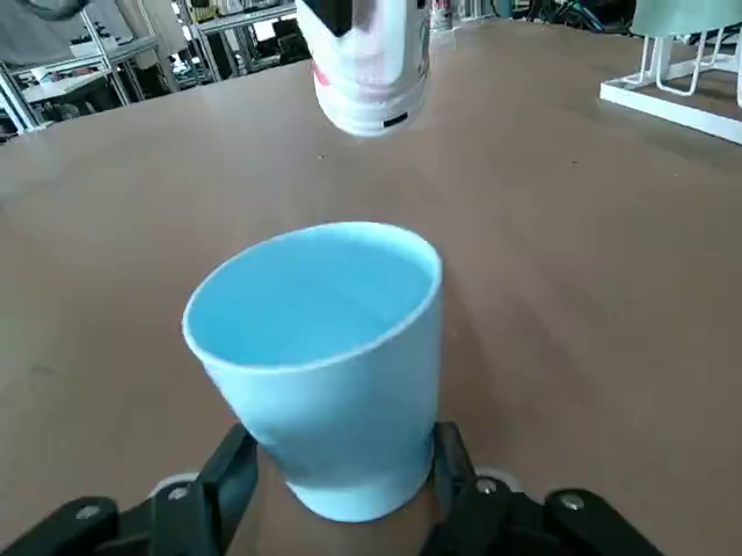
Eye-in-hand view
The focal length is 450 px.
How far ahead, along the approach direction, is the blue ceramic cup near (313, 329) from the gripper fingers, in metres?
0.032
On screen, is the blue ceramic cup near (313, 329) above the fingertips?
Yes.
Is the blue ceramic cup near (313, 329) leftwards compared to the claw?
Yes.
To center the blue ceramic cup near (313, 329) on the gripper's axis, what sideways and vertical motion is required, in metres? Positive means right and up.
-0.016, 0.031
